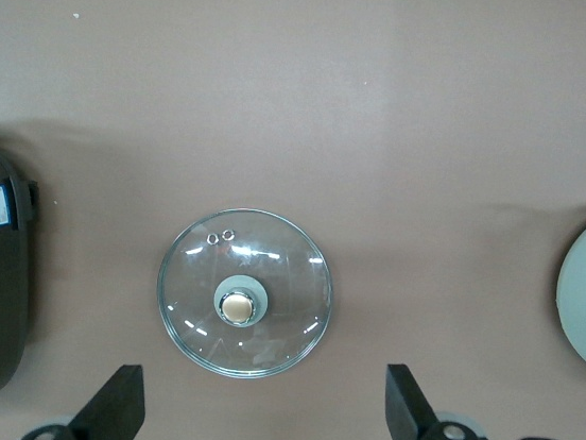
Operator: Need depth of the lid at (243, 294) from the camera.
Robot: 50.7 centimeters
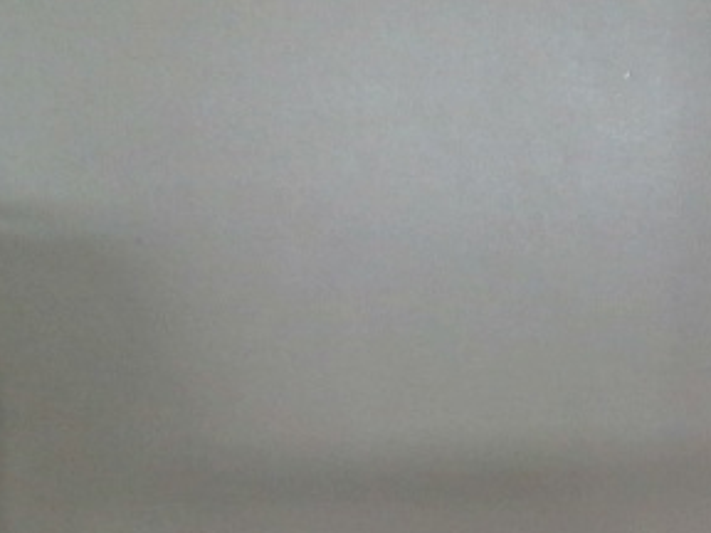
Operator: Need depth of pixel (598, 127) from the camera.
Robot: 56.4 centimeters
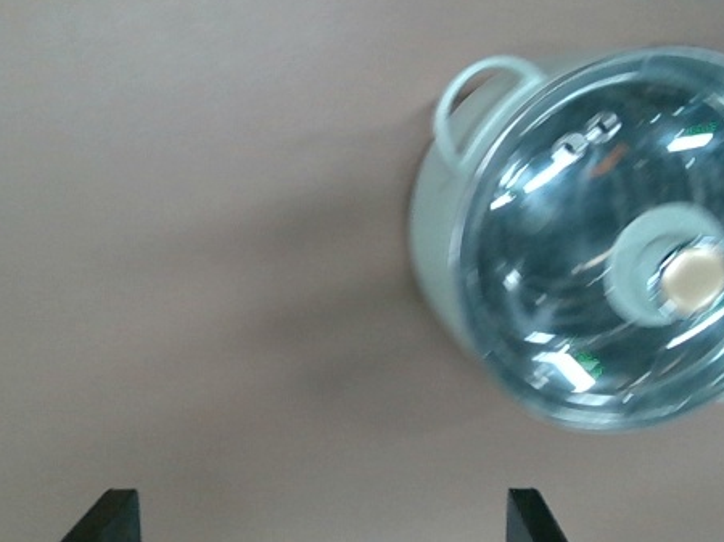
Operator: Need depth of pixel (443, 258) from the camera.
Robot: 38.6 centimeters
